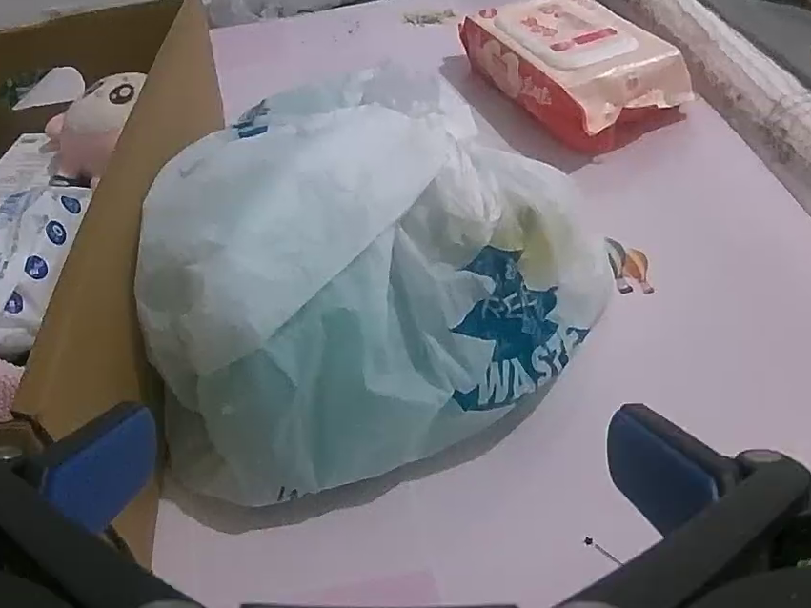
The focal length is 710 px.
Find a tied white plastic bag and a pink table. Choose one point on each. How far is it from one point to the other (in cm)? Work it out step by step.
Tied white plastic bag: at (370, 283), depth ≈ 25.5 cm
Pink table: at (732, 331), depth ≈ 34.1 cm
Offset across the image ≈ 19.5 cm
Depth offset = 34.1 − 25.5 = 8.6 cm
Total distance = √(offset across the image² + depth offset²) = √(19.5² + 8.6²) = 21.3 cm
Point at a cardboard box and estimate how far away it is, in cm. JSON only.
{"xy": [131, 197], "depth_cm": 29.9}
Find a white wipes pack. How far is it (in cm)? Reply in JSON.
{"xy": [17, 264], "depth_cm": 33.4}
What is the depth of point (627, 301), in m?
0.37
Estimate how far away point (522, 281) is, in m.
0.29
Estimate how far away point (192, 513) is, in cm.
28.7
